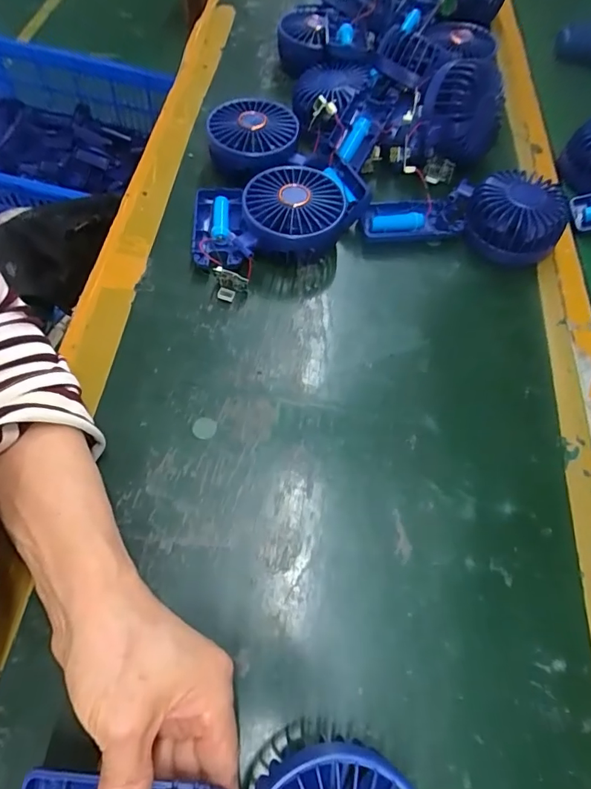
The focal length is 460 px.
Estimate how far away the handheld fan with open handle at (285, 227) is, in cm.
39.6
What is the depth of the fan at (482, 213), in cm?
40.9
